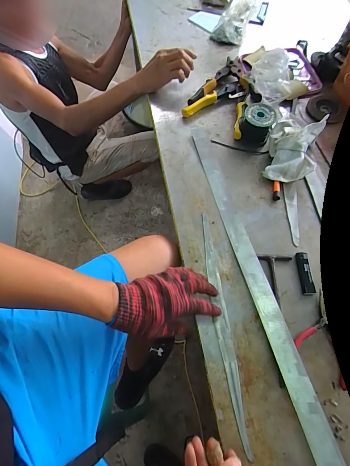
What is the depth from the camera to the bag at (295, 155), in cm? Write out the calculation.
Opposite edges: (288, 118), (288, 183)
Real size across the view ≈ 14.5 cm
Apparent size = 183 - 118 = 65 px
Focal length ≈ 270 px
Depth = focal length · real size / apparent size = 270 · 14.5 / 65 = 60.2 cm
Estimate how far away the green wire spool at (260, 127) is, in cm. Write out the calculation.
Opposite edges: (258, 102), (258, 146)
Real size across the view ≈ 10.3 cm
Apparent size = 146 - 102 = 44 px
Depth = focal length · real size / apparent size = 270 · 10.3 / 44 = 63.2 cm
